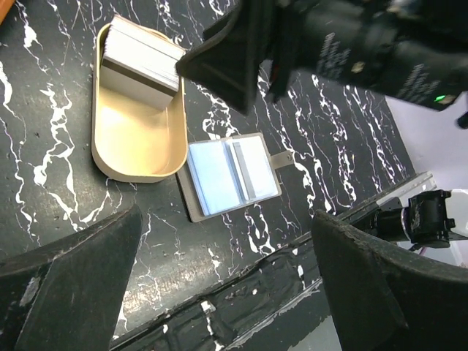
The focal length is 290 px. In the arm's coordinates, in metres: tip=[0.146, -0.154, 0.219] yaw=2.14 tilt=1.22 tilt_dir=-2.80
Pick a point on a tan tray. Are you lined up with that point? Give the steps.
Tan tray: pixel (139, 142)
Where the gripper would land if it went straight down: (129, 239)
Offset right in the image ≈ -0.001 m
Offset up in the image ≈ 0.115 m
Image right, in the arm's axes = (cos(yaw), sin(yaw)) = (cos(2.14), sin(2.14)) = (-0.539, 0.842)
Image up, in the arm's axes = (-sin(yaw), cos(yaw)) = (-0.842, -0.539)
Move = offset right × image right + offset up × image up = -0.001 × (-0.539, 0.842) + 0.115 × (-0.842, -0.539) = (-0.096, -0.063) m
Target = tip + move = (0.146, -0.154) + (-0.096, -0.063) = (0.050, -0.217) m
Distance to move = √((-0.096)² + (-0.063)²) = 0.115 m
Lined up (within 0.02 m)? 0.115 ≥ 0.02, so no
